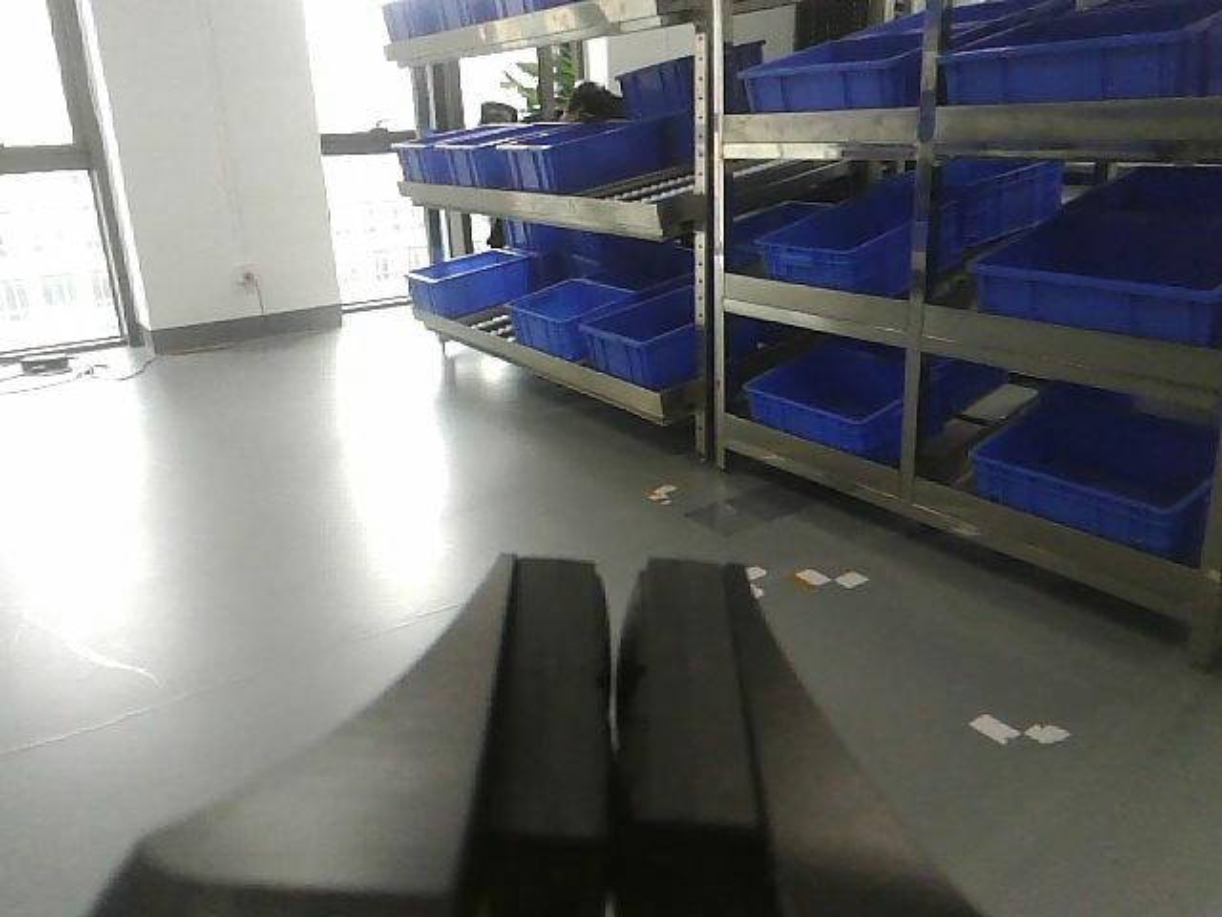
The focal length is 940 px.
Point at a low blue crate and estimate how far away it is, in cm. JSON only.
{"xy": [468, 285], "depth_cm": 362.1}
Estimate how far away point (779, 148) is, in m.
2.151
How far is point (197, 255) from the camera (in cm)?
421.4
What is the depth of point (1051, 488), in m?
1.769
